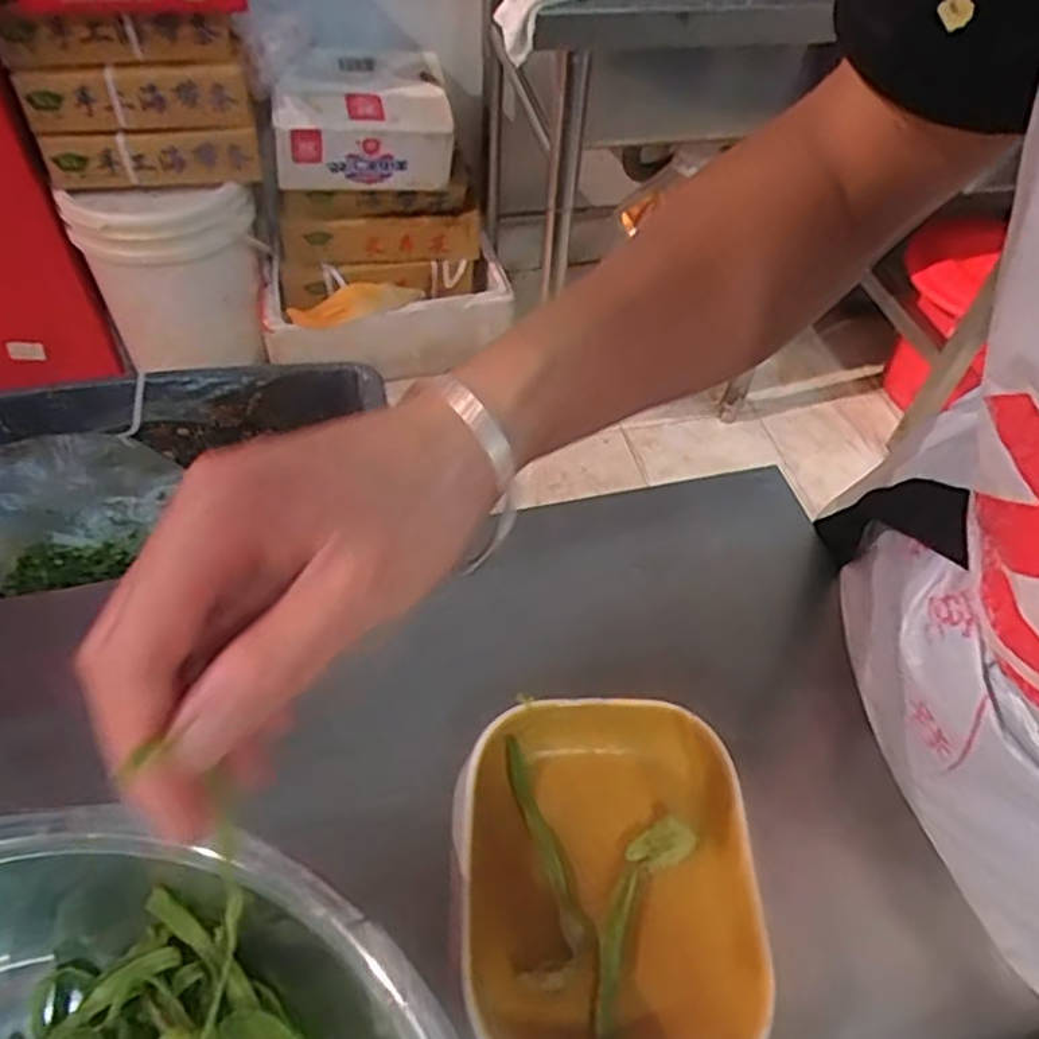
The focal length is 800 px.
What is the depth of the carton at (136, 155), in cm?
127.9
